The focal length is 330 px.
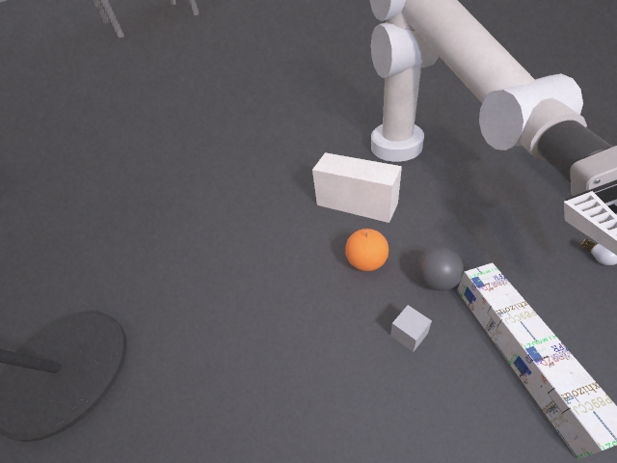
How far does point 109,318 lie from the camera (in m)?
0.461

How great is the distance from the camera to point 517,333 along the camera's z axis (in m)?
0.353

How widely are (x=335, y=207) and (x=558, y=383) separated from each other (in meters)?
0.374

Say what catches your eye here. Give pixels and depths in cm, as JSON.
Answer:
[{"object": "block", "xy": [357, 186], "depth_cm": 52.0}, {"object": "cube", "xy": [410, 328], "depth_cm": 38.3}, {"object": "box", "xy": [542, 363], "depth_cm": 33.0}, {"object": "bulb", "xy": [600, 253], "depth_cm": 43.6}]

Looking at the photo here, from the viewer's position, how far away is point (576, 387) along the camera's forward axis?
312 mm

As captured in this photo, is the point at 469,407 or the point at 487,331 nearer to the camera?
the point at 469,407

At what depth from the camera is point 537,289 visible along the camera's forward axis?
0.432 m

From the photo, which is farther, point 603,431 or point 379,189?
point 379,189

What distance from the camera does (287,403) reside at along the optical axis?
1.227 ft

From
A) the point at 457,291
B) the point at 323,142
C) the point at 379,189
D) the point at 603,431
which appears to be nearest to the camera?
the point at 603,431

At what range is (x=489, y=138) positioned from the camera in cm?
46.4

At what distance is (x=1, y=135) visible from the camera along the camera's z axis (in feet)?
3.151

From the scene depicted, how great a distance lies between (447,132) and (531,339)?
0.481m

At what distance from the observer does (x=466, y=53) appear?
1.450 ft

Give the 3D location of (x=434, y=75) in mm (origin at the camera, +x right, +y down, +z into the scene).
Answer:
(337, -417, 890)

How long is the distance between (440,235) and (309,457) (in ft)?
1.142

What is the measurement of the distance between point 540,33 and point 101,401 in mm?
1376

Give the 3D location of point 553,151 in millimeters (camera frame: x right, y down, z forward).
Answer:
(271, -88, 366)
